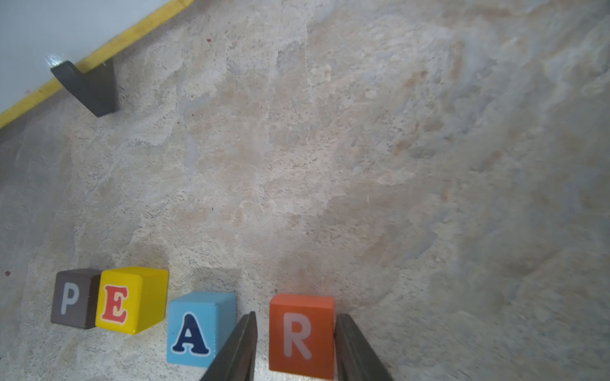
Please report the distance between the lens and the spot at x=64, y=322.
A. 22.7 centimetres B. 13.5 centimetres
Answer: B
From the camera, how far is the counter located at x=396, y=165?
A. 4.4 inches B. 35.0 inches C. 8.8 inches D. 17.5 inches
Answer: A
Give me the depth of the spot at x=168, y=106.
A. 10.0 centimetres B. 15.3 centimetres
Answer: B
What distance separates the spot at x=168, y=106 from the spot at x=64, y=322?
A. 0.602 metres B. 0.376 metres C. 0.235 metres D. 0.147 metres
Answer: D
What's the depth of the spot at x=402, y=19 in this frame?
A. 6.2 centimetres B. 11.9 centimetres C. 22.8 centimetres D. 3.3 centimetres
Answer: B
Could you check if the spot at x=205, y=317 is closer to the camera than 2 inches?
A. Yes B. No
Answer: B
